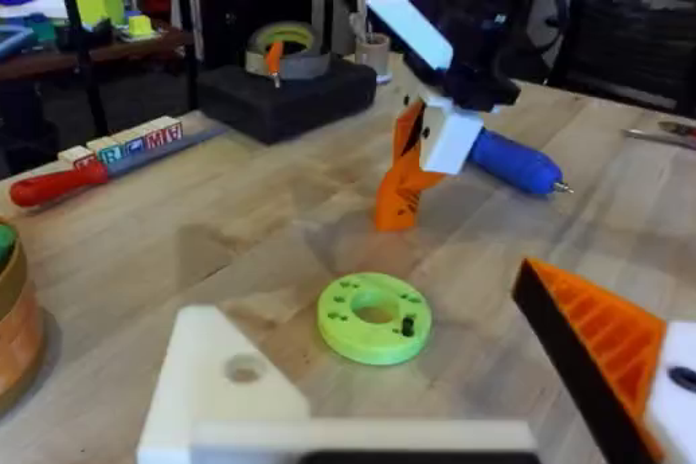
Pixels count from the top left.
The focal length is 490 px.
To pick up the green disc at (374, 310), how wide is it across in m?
0.086 metres
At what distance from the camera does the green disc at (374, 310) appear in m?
Depth: 0.407 metres.
